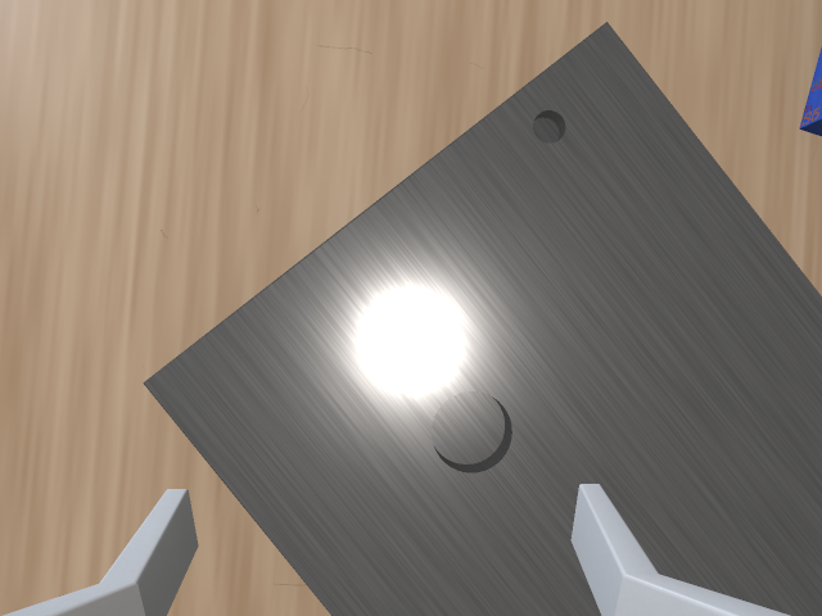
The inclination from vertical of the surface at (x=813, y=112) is 0°.
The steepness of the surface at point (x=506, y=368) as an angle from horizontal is 0°.
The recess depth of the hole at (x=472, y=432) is 8 millimeters.
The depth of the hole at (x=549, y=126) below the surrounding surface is 5 millimeters.
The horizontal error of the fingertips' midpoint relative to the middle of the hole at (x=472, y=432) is 26 millimeters.
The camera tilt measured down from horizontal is 86°.
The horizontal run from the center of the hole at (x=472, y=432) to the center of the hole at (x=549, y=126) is 86 millimeters.
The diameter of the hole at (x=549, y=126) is 9 millimeters.
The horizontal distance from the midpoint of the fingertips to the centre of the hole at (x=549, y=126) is 105 millimeters.
